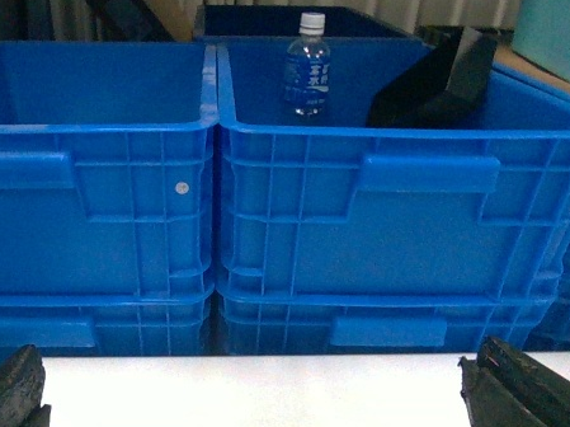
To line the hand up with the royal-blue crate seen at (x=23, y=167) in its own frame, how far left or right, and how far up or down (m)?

0.144m left / 0.066m down

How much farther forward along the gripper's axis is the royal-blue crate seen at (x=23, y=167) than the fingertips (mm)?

272mm

